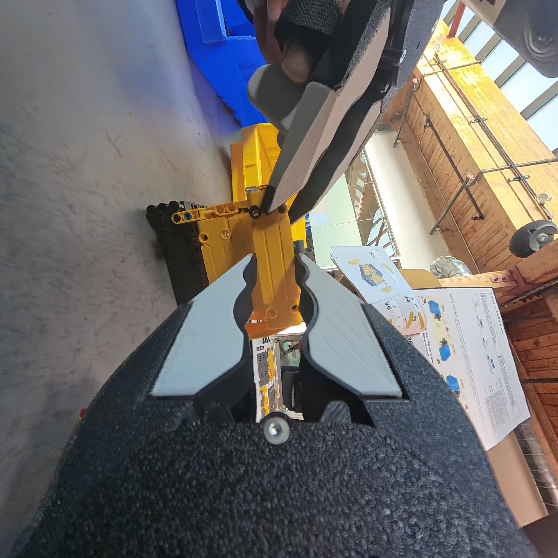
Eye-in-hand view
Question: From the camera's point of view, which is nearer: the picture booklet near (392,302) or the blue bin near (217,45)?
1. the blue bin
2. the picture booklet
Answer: 1

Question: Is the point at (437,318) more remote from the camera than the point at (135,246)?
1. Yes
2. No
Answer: 1

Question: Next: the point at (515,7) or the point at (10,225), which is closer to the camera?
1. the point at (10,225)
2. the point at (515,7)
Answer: 1

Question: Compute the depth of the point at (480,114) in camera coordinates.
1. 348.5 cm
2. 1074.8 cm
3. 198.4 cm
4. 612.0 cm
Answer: 1

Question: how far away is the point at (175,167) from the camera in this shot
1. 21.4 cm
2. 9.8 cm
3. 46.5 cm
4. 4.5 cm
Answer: 1

